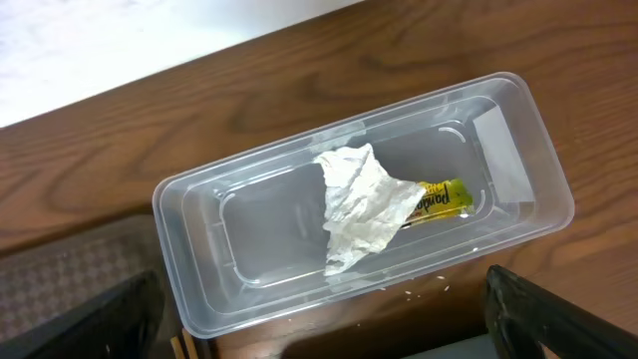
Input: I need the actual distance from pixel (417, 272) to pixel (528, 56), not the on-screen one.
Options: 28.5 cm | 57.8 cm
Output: 28.5 cm
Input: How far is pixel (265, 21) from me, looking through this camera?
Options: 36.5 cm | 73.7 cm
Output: 36.5 cm
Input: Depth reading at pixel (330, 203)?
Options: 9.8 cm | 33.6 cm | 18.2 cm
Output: 33.6 cm
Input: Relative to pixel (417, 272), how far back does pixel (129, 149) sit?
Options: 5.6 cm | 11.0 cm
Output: 11.0 cm
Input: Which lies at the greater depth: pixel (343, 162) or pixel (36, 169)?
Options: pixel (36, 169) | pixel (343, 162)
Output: pixel (36, 169)
